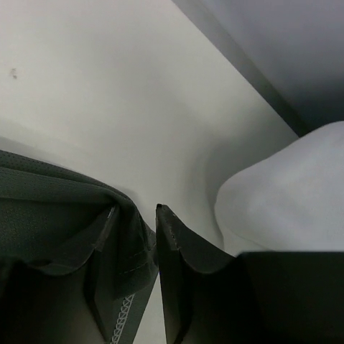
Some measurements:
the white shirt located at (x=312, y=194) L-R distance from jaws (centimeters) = right 9
